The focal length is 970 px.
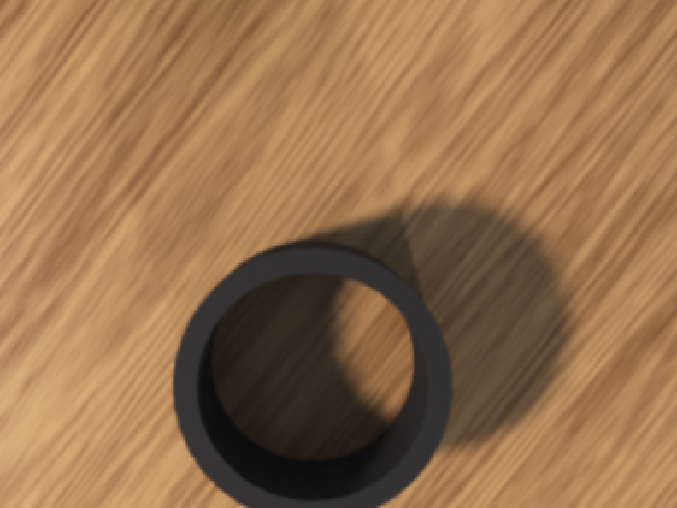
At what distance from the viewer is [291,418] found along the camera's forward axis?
0.364m

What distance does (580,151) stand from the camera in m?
0.360

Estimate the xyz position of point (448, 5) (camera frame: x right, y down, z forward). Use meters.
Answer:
(0.040, -0.089, 0.355)

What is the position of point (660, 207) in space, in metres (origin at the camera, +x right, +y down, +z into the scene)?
(0.119, -0.017, 0.362)

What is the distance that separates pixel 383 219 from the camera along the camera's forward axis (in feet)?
1.180

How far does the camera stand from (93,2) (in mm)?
351

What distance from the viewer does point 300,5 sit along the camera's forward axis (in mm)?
354

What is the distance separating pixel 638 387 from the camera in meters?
0.367

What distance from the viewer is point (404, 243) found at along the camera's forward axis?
361mm

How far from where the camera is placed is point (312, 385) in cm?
36.3

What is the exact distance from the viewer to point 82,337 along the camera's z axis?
0.360 m
